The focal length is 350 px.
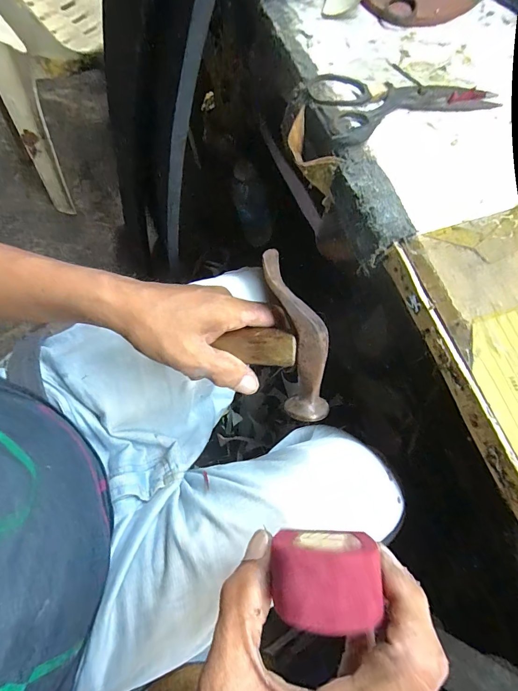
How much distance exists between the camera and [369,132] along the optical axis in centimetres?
30.1

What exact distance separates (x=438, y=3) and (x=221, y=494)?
0.537 meters

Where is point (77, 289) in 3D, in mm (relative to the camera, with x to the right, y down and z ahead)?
(-137, -43, 268)

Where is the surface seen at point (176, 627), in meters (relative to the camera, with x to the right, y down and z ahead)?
(-0.065, 0.224, 0.281)

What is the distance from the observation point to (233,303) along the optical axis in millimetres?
284

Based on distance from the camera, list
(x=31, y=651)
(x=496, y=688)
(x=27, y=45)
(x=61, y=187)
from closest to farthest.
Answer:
(x=31, y=651) < (x=496, y=688) < (x=27, y=45) < (x=61, y=187)

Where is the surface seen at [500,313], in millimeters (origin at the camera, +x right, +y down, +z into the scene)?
(175, -23, 257)

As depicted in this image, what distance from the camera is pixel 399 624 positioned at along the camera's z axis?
0.153 m

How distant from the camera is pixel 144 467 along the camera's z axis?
0.382 metres

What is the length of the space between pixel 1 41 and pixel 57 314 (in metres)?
0.829

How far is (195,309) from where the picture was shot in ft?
0.900

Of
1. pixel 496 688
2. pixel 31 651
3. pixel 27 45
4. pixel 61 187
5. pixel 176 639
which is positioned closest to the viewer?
pixel 31 651

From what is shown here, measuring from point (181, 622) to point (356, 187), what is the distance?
36.7 centimetres

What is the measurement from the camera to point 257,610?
6.87 inches

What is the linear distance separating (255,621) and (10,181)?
132.4 cm

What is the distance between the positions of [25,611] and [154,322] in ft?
0.669

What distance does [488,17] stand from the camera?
38.1 centimetres

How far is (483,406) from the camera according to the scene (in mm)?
232

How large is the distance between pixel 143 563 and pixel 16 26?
3.006 feet

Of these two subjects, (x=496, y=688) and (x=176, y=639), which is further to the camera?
(x=496, y=688)

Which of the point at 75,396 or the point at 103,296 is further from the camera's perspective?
the point at 75,396

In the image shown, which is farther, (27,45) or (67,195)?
(67,195)

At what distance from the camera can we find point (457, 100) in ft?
1.063
